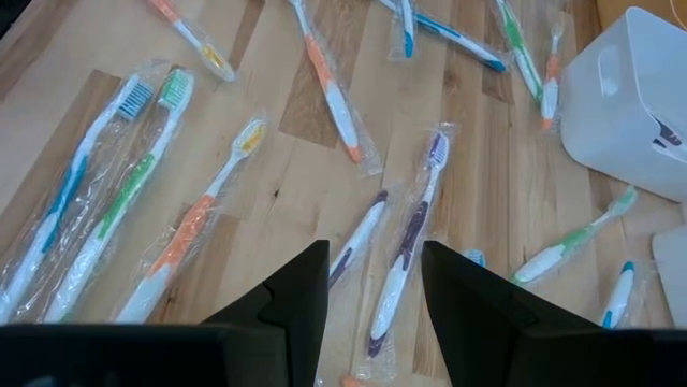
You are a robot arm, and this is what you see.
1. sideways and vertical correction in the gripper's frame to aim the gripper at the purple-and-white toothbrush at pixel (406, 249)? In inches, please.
right by 1.4in, down by 2.9in
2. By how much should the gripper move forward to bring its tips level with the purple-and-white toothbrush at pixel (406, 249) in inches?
5.3in
